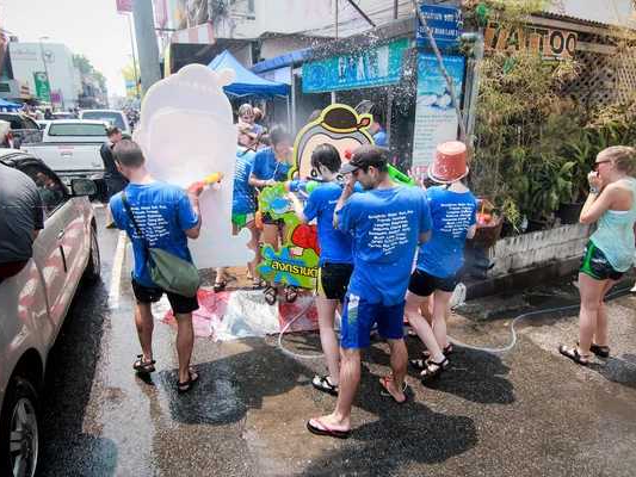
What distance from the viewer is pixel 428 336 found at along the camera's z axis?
10.9 ft

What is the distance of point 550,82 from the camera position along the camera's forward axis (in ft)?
16.9

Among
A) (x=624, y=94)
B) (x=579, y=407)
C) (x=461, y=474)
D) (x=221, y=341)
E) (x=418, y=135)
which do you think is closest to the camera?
(x=461, y=474)

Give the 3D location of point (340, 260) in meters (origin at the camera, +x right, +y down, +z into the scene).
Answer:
(0.16, 0.15, 3.01)

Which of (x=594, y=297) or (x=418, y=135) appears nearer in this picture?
(x=594, y=297)

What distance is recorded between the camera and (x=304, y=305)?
455 cm

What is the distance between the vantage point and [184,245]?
10.1 ft

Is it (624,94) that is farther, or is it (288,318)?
(624,94)

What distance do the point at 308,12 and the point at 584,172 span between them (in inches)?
454

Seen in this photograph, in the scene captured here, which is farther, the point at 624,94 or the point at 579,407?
the point at 624,94

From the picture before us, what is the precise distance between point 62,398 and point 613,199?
430cm

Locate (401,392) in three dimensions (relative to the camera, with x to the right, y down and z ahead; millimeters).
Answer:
(596, 1100, 3074)

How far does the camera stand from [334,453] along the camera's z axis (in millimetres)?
2616

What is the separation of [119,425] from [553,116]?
562 centimetres

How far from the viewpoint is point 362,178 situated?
257cm

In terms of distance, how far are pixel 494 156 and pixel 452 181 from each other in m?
2.39

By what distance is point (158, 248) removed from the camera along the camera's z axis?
2934 mm

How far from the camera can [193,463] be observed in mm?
2542

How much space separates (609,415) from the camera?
3012 mm

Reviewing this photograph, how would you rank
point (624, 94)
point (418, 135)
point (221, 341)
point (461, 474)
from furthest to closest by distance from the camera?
1. point (624, 94)
2. point (418, 135)
3. point (221, 341)
4. point (461, 474)

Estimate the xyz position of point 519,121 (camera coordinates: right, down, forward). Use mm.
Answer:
(2540, -1481, 5400)

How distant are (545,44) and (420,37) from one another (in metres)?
1.89

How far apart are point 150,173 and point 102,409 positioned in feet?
5.61
